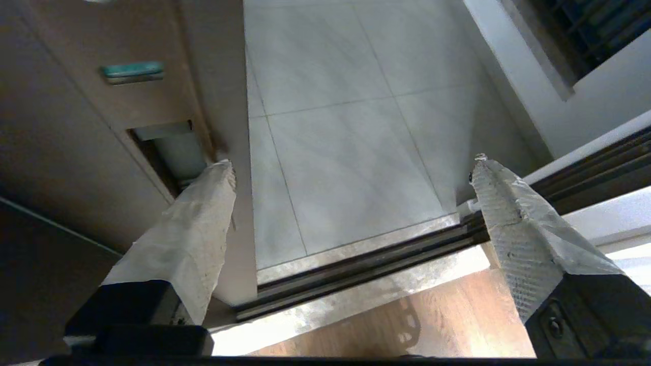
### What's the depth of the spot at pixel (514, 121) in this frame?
67 inches

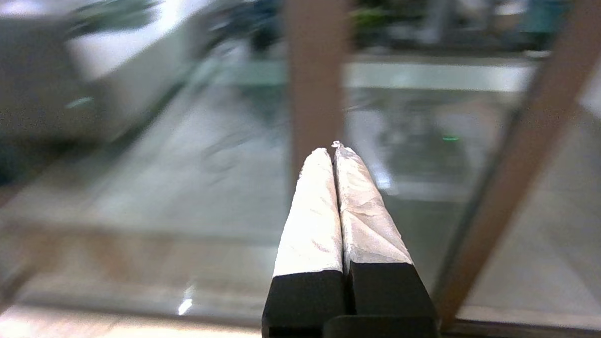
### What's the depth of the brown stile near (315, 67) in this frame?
17 inches

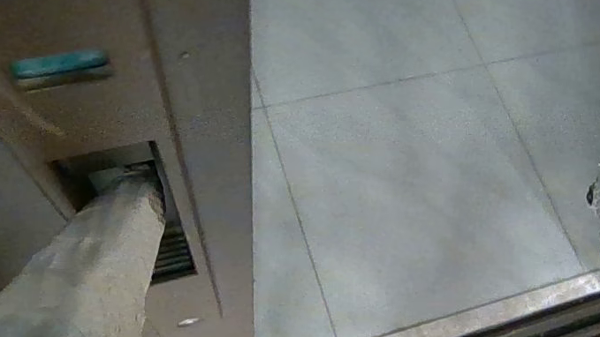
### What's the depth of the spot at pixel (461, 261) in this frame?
52 inches

